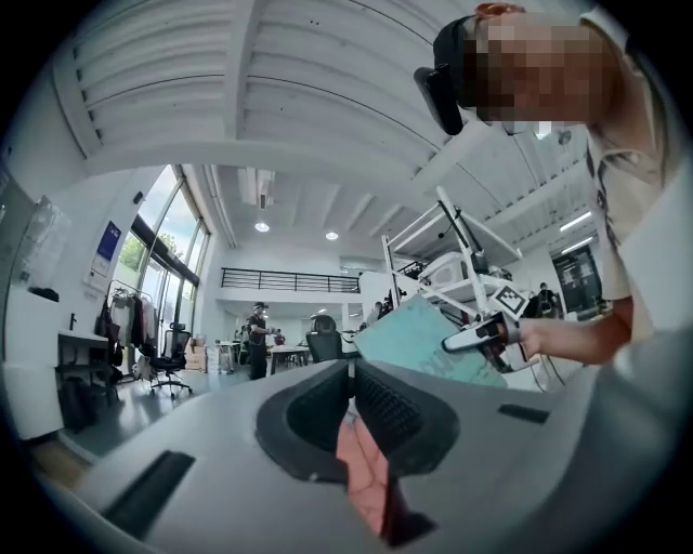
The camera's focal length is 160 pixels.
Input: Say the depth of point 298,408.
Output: That's 5.8 cm.
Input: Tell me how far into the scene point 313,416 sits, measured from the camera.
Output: 6.6 cm.
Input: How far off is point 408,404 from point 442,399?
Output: Looks like 1.5 cm.
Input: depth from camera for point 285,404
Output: Around 5.5 cm.
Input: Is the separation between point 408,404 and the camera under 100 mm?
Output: Yes.
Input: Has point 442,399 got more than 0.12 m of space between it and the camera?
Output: No.
